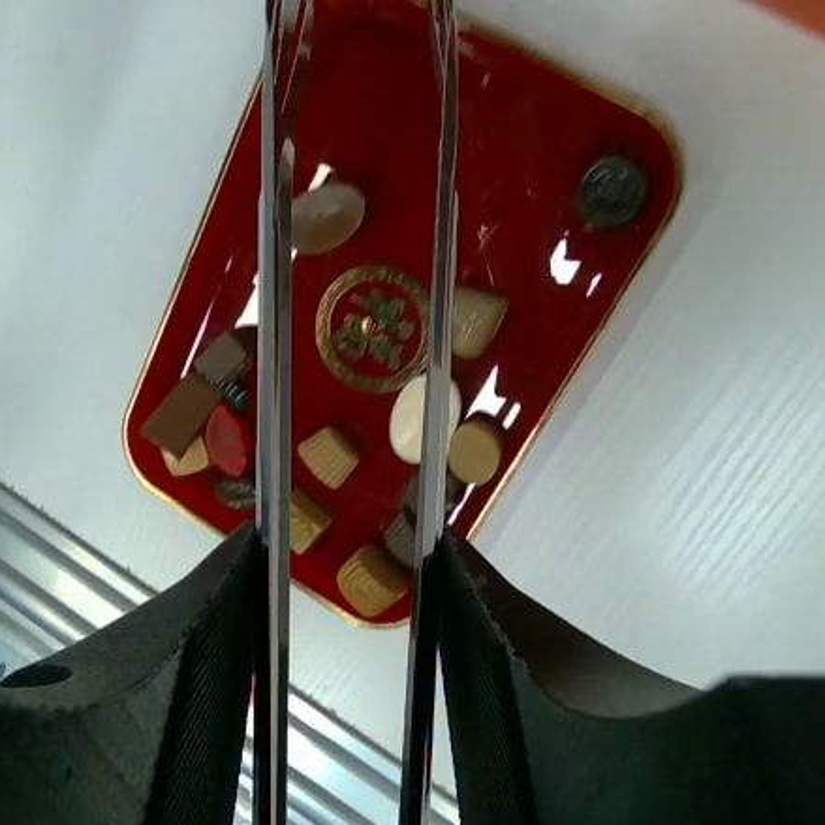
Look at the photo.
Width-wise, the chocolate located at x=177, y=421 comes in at 0.8 in.
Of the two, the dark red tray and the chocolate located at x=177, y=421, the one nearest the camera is the dark red tray.
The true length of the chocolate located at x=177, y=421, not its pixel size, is 1.4 in.
